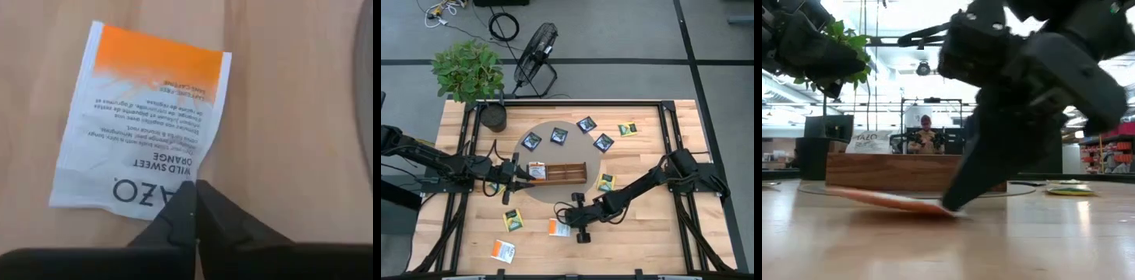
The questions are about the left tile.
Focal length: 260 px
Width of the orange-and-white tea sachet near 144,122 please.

6.4 cm.

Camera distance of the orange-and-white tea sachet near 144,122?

11.5 cm.

